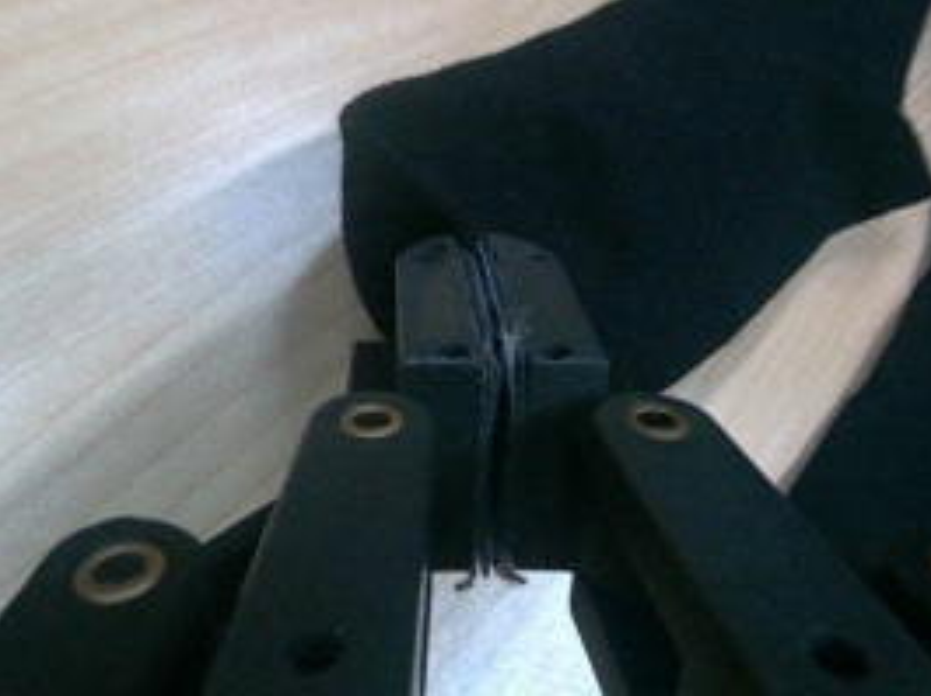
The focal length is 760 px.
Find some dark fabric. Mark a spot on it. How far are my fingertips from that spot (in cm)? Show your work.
Where the fingertips would meet: at (464, 327), depth ≈ 11.4 cm
Dark fabric: at (680, 138), depth ≈ 19.2 cm
Ahead = object depth - fingertip depth = 19.2 - 11.4 = 7.8 cm
Right of the fingertips ≈ 6.1 cm
Down from the fingertips ≈ -4.3 cm
Straight-line distance = √(ahead² + right² + down²) = √(7.8² + 6.1² + (-4.3)²) = 10.8 cm
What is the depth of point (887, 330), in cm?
19.2
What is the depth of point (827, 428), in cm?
17.1
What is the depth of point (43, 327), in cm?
12.9
